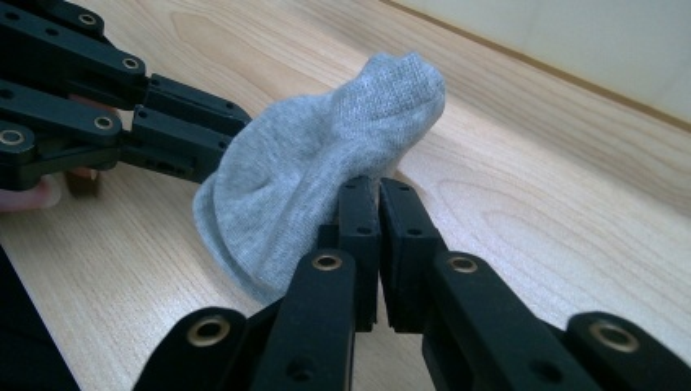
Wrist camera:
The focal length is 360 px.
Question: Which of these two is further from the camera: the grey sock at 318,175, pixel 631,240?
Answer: pixel 631,240

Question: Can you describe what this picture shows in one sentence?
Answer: Two black mechanical grippers are holding or touching a bunched-up grey knitted item that looks like a sock, above a light wood-grain surface.

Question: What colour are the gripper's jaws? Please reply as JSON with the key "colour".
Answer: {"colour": "black"}

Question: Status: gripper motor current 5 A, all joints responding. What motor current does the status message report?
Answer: 5 A

